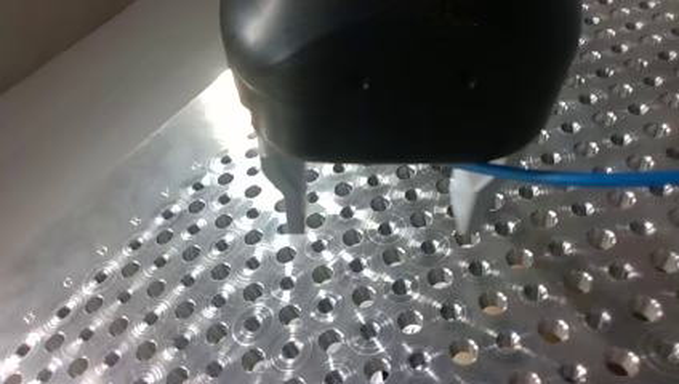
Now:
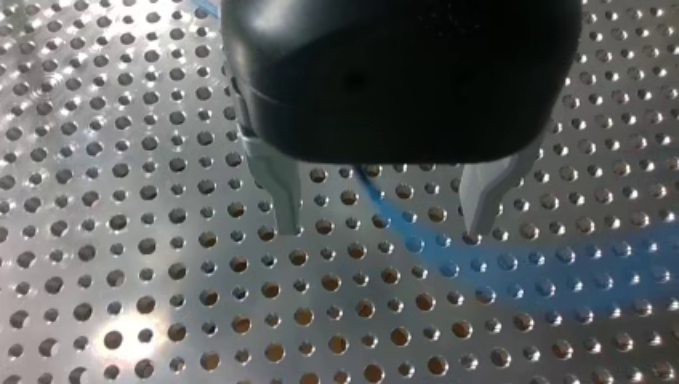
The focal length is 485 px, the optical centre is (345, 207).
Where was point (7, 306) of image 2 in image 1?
out of view
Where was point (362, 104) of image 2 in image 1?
on the gripper
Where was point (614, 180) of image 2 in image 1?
out of view
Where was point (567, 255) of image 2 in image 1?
out of view
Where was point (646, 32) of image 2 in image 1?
out of view
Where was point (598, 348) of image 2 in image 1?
out of view
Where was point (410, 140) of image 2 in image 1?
on the gripper
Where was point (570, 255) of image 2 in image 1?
out of view
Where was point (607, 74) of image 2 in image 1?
out of view
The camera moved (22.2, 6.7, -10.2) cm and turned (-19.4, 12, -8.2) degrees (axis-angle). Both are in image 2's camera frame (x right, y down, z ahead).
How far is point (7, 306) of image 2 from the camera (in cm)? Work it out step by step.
Same point in image 1: out of view, so can't triangulate
Depth ≈ 22.3 cm
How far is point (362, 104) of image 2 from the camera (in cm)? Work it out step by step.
Same point in image 1: it moves with the camera, so can't triangulate
Depth ≈ 8.2 cm
